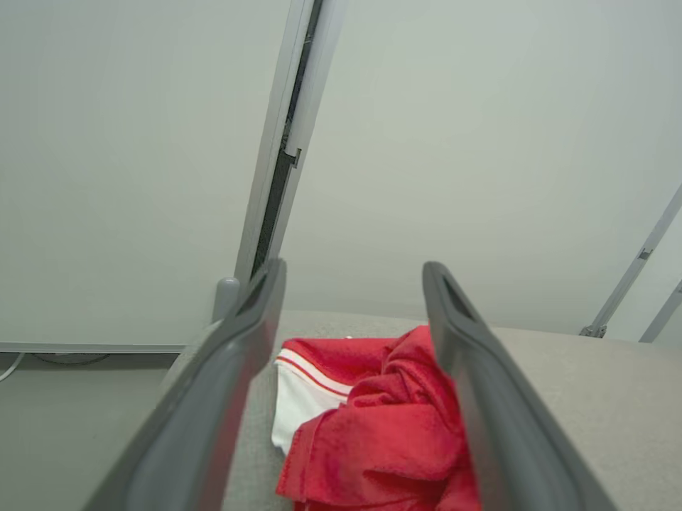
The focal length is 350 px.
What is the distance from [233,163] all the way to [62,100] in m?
0.23

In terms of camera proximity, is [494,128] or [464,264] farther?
[464,264]

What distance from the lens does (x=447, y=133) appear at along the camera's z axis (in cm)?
63.7

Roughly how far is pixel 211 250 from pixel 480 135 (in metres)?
0.55

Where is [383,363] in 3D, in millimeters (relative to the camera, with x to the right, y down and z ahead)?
(33, 86, 274)

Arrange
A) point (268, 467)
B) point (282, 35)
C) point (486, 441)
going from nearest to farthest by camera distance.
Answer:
point (486, 441), point (268, 467), point (282, 35)

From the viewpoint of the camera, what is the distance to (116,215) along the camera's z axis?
542mm

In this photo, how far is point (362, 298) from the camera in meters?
0.77

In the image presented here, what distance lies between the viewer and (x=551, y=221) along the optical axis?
821mm

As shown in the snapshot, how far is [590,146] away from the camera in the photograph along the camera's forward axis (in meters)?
0.75

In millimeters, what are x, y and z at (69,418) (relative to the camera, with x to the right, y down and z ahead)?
(-449, 270, 577)

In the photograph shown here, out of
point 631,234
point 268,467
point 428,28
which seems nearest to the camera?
point 268,467

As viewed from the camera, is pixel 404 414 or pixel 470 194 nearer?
pixel 404 414

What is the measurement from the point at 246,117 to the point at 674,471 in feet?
2.19

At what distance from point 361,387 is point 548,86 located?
703 mm

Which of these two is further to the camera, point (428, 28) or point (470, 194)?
point (470, 194)

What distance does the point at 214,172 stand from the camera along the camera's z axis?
55.7 centimetres

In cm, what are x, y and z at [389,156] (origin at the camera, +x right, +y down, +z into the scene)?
(8.8, -18.0, 62.7)

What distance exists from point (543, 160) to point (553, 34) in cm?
24.1

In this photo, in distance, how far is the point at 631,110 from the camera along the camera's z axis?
0.73 meters

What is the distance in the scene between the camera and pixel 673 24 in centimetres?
65.5

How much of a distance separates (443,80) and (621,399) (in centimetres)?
54.2

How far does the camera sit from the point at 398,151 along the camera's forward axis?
62.9 centimetres
